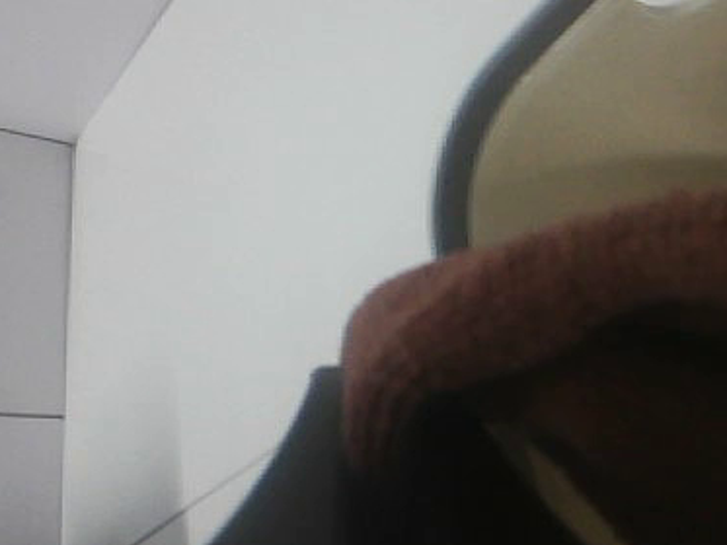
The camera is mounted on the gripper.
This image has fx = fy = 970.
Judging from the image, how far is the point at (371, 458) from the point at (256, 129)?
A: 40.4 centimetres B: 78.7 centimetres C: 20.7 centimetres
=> B: 78.7 centimetres
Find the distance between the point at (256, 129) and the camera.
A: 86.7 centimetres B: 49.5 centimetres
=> A: 86.7 centimetres
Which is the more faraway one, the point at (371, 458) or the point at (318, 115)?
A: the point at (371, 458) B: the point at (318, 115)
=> B: the point at (318, 115)
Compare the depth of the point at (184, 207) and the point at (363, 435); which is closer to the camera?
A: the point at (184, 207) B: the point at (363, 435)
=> B: the point at (363, 435)
